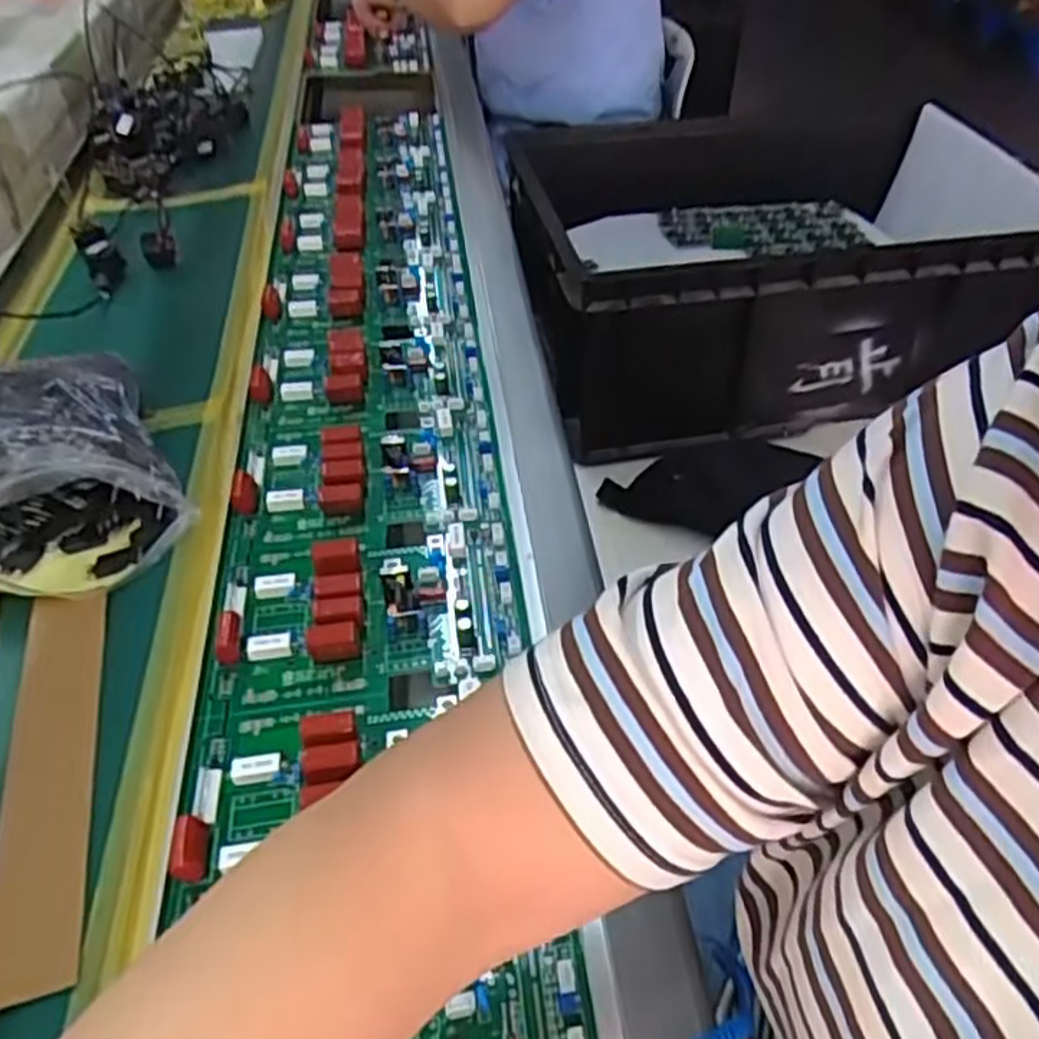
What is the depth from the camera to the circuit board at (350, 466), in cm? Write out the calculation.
Opposite edges: (232, 482), (498, 458)
Actual size across the line of sight ≈ 18.3 cm
Size in the image = sqrt((498 - 232)^2 + (482 - 458)^2) = 267 px
Focal length ≈ 860 px
Depth = focal length * actual size / size in the image = 860 * 18.3 / 267 = 58.9 cm
